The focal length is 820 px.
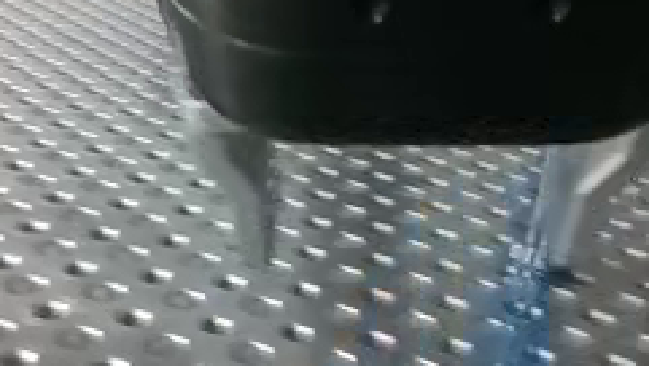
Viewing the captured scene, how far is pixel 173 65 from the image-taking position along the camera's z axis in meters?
0.390

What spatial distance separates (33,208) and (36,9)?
9.72 inches

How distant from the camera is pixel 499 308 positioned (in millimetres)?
219

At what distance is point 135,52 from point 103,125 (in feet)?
0.329

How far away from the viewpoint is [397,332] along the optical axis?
205mm

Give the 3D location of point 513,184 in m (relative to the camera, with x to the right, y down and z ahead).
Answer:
(0.069, 0.000, 0.296)

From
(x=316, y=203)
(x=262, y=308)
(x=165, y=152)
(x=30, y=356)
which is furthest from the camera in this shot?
(x=165, y=152)

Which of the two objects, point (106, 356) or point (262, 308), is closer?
point (106, 356)

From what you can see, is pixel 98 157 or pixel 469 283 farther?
pixel 98 157

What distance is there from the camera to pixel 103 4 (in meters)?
0.488

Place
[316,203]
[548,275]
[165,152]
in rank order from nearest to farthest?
[548,275], [316,203], [165,152]

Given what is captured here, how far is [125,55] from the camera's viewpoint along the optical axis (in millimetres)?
402

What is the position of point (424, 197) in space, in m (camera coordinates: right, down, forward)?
(0.034, 0.005, 0.280)

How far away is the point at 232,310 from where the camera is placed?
0.209 metres

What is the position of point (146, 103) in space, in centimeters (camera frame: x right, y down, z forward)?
(-7.3, -3.3, 34.0)

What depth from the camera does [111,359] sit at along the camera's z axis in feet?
0.613

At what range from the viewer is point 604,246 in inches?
10.13

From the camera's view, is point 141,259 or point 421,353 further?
point 141,259

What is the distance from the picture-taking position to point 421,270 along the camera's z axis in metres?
0.234

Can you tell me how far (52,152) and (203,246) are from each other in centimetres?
8.4

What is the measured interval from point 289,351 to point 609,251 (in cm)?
11.6

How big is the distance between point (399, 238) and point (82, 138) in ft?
0.415

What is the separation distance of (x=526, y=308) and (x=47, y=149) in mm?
173
